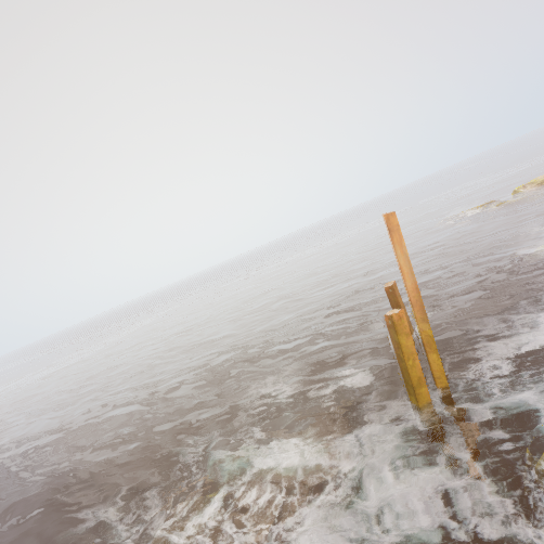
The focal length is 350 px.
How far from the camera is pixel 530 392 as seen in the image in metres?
9.86

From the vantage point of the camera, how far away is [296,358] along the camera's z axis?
19.2 metres

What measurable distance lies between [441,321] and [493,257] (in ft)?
32.2

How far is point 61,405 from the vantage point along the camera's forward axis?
30.2 meters

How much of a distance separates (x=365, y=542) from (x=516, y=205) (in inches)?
1439

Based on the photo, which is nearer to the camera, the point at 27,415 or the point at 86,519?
the point at 86,519

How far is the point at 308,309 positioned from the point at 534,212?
21.0 m

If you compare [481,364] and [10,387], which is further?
[10,387]

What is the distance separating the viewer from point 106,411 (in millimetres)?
23071

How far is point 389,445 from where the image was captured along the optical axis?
971 cm

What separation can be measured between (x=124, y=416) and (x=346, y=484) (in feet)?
56.3

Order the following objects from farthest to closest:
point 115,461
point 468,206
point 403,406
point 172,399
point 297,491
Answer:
point 468,206, point 172,399, point 115,461, point 403,406, point 297,491

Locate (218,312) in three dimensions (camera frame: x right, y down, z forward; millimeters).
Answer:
(-7804, 6044, 48706)

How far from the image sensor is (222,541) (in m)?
7.60

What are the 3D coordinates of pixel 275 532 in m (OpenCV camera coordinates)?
(0.07, 5.72, 7.20)

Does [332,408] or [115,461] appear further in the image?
[115,461]

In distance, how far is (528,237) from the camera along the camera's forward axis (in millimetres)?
24978

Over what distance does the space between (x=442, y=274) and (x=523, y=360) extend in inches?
530

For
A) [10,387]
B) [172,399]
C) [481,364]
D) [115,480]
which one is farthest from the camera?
[10,387]

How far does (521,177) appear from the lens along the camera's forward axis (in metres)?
61.9

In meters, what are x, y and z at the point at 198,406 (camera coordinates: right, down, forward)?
(-3.91, 7.21, 17.60)

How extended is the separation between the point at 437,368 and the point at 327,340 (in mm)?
10394

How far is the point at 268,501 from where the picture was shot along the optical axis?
842cm
